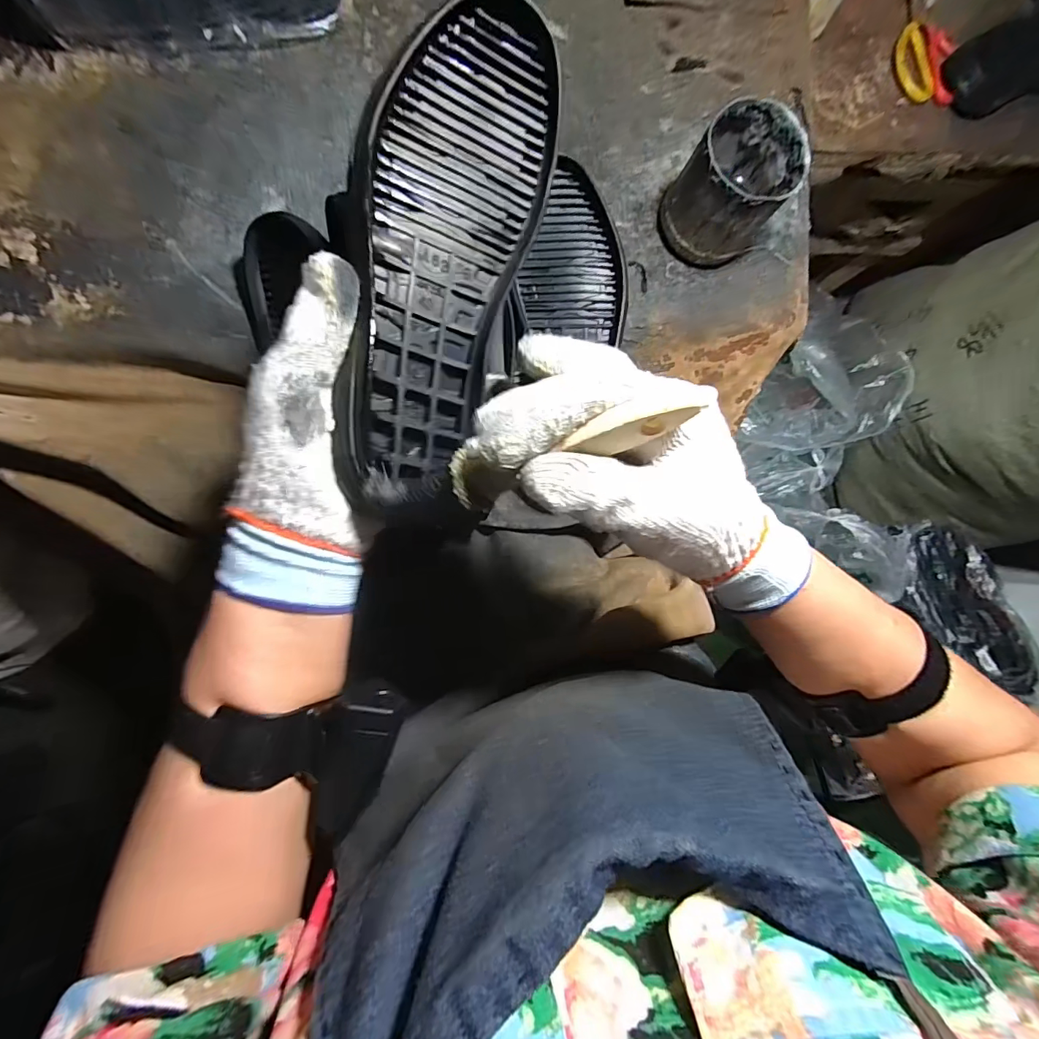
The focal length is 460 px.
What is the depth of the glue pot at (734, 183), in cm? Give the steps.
Endpoints: (790, 109), (678, 258)
True span ≈ 17.0 cm
Span in pixels = √((790 − 678)² + (258 − 109)²) = 186 px
Depth = focal length × true span / span in pixels = 460 × 17.0 / 186 = 42.0 cm
